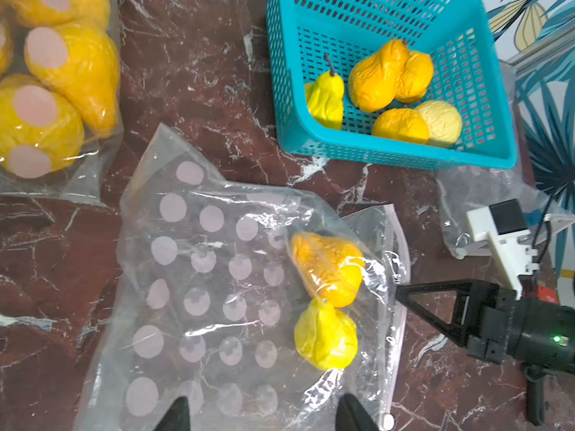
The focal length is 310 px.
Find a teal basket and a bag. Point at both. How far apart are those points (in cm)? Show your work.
Teal basket: at (343, 6), depth ~ 43.0 cm
Bag: at (211, 296), depth ~ 31.6 cm
Difference in the image plane ~ 39.3 cm
Depth difference = 43.0 - 31.6 = 11.4 cm
Straight-line distance = sqrt(difference in the image plane**2 + depth difference**2) = sqrt(39.3**2 + 11.4**2) = 40.9 cm
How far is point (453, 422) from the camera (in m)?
0.427
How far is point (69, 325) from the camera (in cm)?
26.1
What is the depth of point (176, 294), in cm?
30.1
